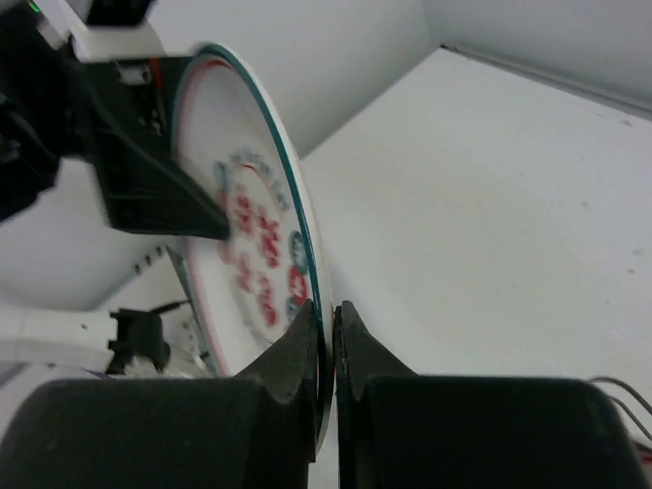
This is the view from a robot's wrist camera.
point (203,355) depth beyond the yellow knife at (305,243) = not in view
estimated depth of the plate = 216 mm
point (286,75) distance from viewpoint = 815 mm
